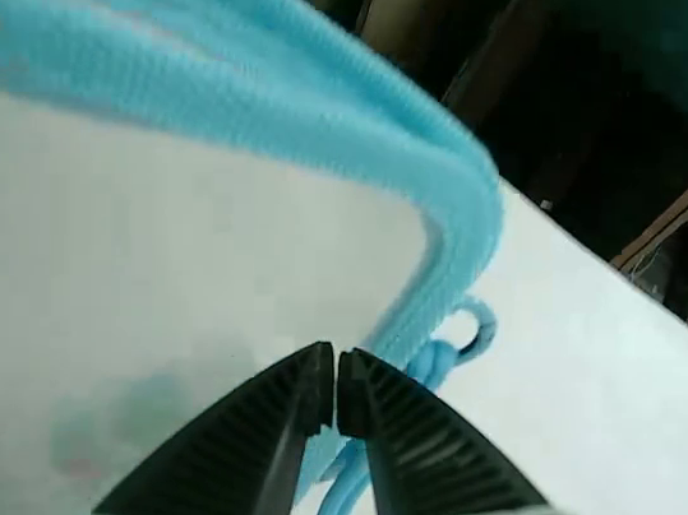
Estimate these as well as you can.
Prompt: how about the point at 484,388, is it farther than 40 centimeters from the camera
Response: No

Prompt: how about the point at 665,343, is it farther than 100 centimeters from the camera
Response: No

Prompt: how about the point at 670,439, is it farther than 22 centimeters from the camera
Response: Yes

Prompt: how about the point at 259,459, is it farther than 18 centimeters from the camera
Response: No

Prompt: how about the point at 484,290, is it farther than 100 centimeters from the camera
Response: No

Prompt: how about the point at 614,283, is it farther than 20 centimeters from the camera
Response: Yes

